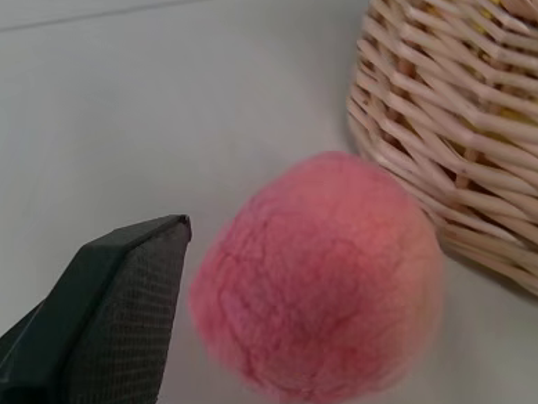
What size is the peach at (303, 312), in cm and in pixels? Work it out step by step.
True span: about 6.4 cm
Edges: (246, 383), (405, 191)
Span in the image = sqrt((405 - 246)^2 + (383 - 191)^2) = 249 px
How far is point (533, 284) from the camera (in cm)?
17.5
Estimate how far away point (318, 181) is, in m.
0.141
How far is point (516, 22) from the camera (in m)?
0.139
